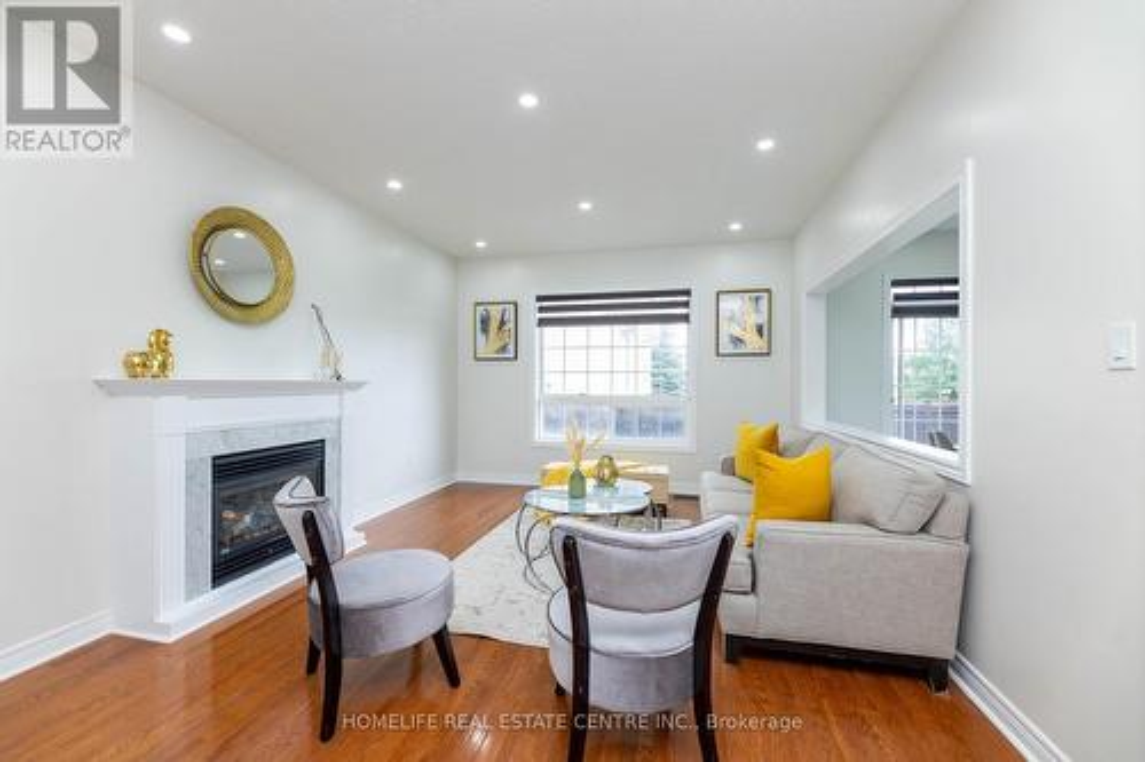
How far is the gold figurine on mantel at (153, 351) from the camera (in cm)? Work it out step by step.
Edges: (122, 358), (174, 358)
Real size ≈ 26.2 cm
Size in the image = 174 - 122 = 52 px
Focal length ≈ 490 px
Distance from the camera = focal length * real size / size in the image = 490 * 26.2 / 52 = 246.9 cm
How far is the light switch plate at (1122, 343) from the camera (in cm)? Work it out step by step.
Edges: (1121, 321), (1122, 370)
Real size ≈ 12.9 cm
Size in the image = sqrt((1122 - 1121)^2 + (370 - 321)^2) = 49 px
Distance from the camera = focal length * real size / size in the image = 490 * 12.9 / 49 = 129.0 cm
